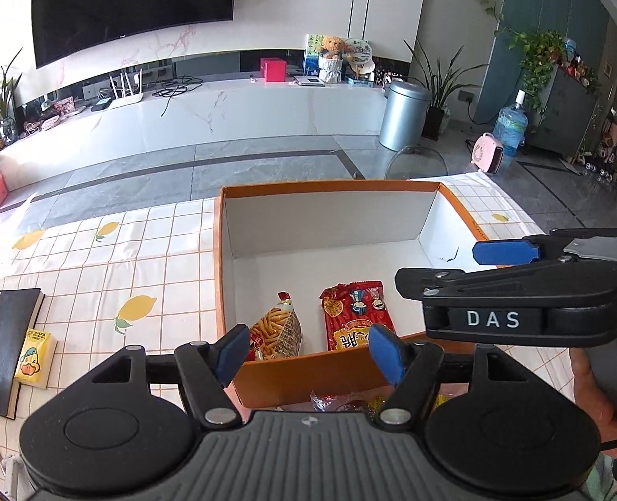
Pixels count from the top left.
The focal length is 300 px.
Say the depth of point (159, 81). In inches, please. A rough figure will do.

54in, roughly.

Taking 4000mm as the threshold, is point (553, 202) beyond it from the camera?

no

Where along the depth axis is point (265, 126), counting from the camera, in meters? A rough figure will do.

I'd estimate 1.55m.

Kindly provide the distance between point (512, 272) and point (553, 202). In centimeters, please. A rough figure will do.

222cm or so.

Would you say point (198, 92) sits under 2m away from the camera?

yes

